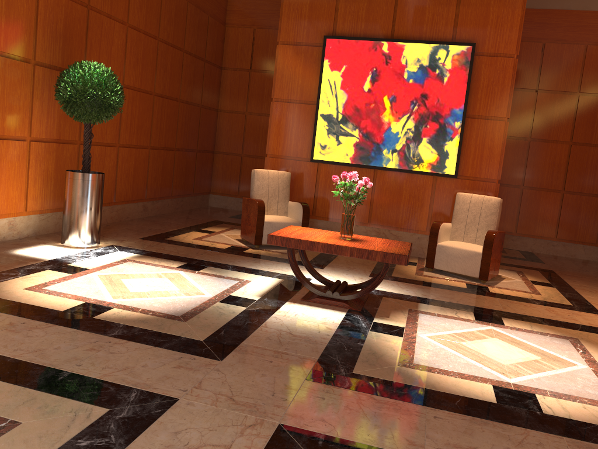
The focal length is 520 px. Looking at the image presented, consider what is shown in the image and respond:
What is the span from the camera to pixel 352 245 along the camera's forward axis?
4.21 m

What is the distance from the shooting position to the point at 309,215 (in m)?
6.71

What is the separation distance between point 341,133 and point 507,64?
2.29m

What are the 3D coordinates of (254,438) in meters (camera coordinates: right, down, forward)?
(-0.19, 1.01, 2.23)

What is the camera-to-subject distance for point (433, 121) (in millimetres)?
6818

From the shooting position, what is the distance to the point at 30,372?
102 inches

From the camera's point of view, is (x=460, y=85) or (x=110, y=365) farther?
(x=460, y=85)

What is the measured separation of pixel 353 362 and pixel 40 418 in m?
1.74

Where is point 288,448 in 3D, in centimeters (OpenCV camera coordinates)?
(-5, 103, 218)

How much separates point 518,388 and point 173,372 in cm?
200

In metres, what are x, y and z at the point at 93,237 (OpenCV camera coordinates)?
(-2.20, 0.36, 5.55)

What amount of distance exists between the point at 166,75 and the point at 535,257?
254 inches

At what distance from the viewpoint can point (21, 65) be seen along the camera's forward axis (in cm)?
525

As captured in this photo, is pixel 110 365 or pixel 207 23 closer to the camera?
pixel 110 365

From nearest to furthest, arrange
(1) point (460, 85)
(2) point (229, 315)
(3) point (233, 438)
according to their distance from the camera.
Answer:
1. (3) point (233, 438)
2. (2) point (229, 315)
3. (1) point (460, 85)

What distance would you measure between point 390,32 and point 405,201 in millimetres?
2276

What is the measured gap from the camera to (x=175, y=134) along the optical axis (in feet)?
27.9

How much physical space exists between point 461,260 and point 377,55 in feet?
9.61

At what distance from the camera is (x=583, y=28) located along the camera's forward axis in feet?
27.3

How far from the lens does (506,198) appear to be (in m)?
8.76

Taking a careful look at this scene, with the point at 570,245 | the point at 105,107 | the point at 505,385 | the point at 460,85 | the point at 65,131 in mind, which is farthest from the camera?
the point at 570,245

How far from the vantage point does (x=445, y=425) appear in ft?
8.28
